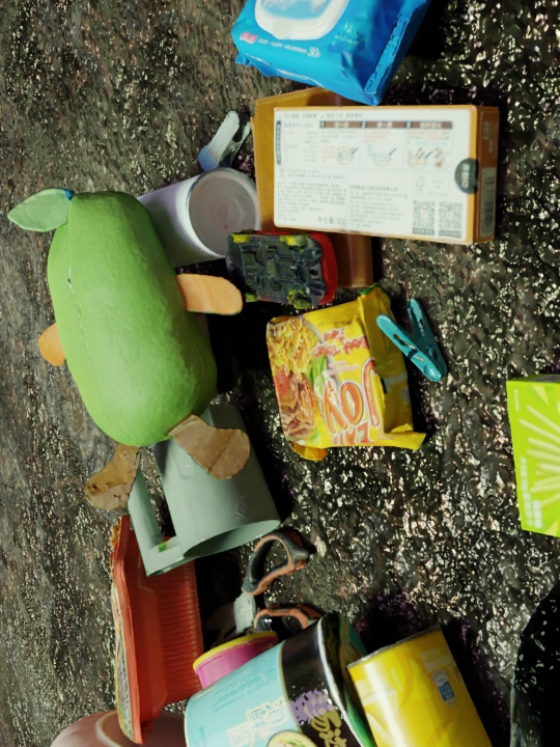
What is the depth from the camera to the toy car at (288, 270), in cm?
63.8
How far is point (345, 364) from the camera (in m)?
0.623
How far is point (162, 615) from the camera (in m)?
0.830
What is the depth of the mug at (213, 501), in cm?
77.9
